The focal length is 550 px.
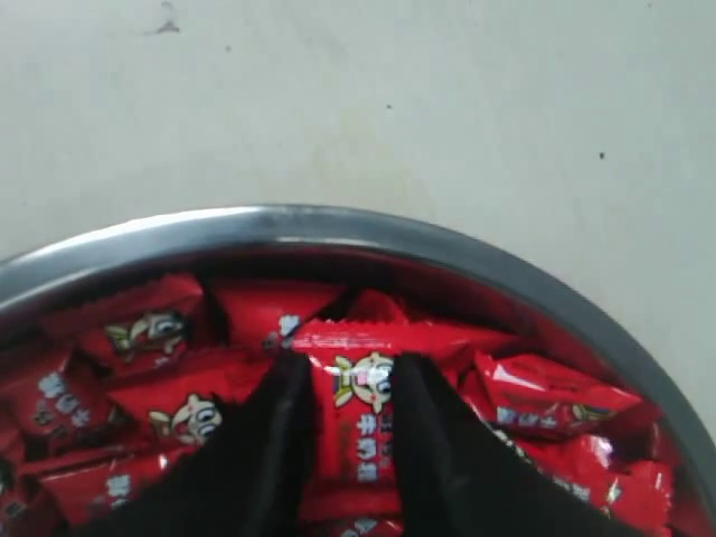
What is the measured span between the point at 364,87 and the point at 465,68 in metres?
0.029

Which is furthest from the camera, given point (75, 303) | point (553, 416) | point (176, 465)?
point (553, 416)

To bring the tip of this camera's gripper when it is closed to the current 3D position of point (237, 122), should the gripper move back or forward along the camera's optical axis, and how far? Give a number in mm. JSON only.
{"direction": "forward", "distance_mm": 18}

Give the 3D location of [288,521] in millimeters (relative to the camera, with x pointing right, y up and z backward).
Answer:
(-12, -49, -98)

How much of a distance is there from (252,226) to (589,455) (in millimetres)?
95

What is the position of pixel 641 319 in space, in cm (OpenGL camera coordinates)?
(8.6, -2.2, -16.7)

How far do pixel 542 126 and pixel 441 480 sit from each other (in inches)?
4.39

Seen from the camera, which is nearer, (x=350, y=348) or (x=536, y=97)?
(x=350, y=348)

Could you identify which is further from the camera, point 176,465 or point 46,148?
point 46,148

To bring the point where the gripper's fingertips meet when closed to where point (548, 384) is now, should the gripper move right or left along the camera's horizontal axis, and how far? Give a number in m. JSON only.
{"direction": "right", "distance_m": 0.044}

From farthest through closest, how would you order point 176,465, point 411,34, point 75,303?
1. point 411,34
2. point 75,303
3. point 176,465

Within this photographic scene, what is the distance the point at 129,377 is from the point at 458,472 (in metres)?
0.073

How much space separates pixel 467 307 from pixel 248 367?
0.051 meters

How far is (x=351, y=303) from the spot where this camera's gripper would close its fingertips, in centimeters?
1.9

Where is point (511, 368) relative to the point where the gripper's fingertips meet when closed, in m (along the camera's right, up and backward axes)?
(0.036, 0.004, -0.007)

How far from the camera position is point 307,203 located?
144 millimetres

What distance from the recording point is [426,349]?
12.2 centimetres

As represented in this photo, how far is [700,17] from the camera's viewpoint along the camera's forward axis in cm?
16.8

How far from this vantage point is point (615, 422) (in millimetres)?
129

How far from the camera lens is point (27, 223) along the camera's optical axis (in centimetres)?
12.8

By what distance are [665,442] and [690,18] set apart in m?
0.124

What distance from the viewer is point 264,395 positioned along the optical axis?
3.73 inches

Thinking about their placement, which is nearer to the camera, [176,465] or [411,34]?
[176,465]

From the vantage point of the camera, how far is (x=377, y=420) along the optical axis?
0.374 ft

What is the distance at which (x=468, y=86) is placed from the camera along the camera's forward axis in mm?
152

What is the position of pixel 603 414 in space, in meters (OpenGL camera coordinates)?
(0.056, -0.038, -0.125)

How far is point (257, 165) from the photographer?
140 mm
